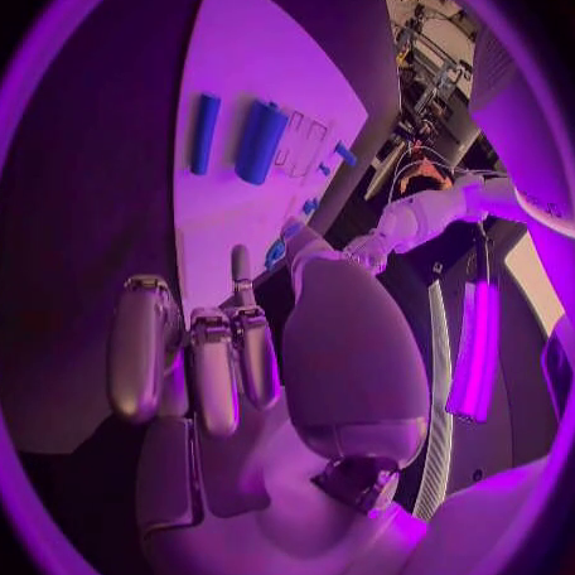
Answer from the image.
I'd like the distance from the camera to pixel (262, 257). [cm] Number only.
39.0
Distance of pixel (280, 206) from the lens in cm? Number only.
28.3
From the camera, how far is pixel (260, 143) in cm? Number only.
12.3
depth of pixel (160, 196)
[cm] Number only.
10.9
What's the range from the camera to pixel (223, 188) in cm? Number only.
16.1
How far does the camera sit from pixel (280, 135) in cm? Number only.
12.3
Depth estimate for pixel (173, 178), please. [cm] Number only.
10.7
Distance of pixel (160, 196) relative to pixel (260, 143) in cm? Number only.
9.1
